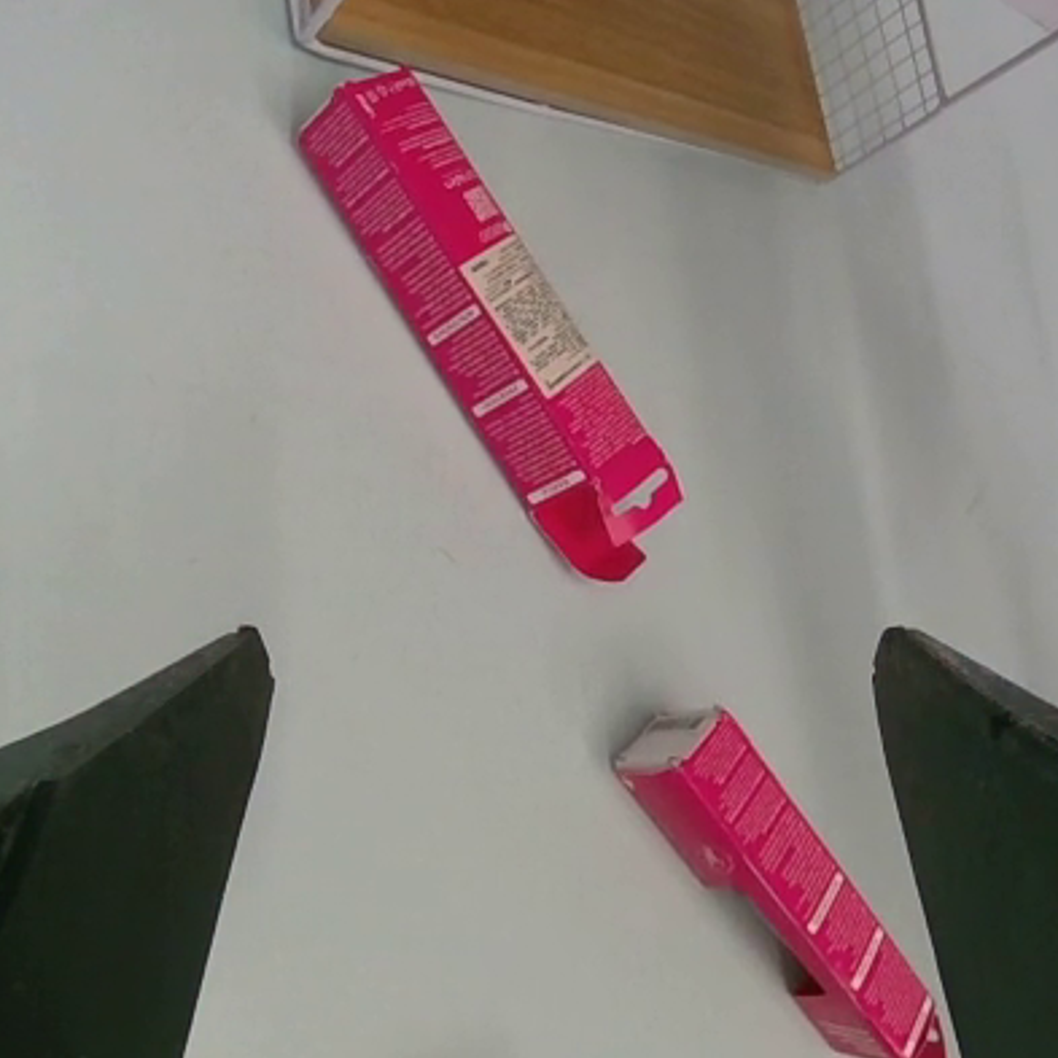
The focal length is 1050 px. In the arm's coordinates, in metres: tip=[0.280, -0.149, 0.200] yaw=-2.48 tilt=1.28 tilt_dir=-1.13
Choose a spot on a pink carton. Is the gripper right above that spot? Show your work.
Pink carton: pixel (585, 469)
Where the gripper would land: (167, 771)
Error right in the picture ≈ 0.122 m
Error up in the picture ≈ 0.109 m
Picture right, in the arm's axes = (cos(yaw), sin(yaw)) = (cos(-2.48), sin(-2.48)) = (-0.789, -0.614)
Picture up, in the arm's axes = (-sin(yaw), cos(yaw)) = (0.614, -0.789)
Move = error right × picture right + error up × picture up = 0.122 × (-0.789, -0.614) + 0.109 × (0.614, -0.789) = (-0.029, -0.161) m
Goal = tip + move = (0.280, -0.149) + (-0.029, -0.161) = (0.251, -0.310) m
Distance to move = √((-0.029)² + (-0.161)²) = 0.164 m
Lined up (within 0.02 m)? 0.164 ≥ 0.02, so no
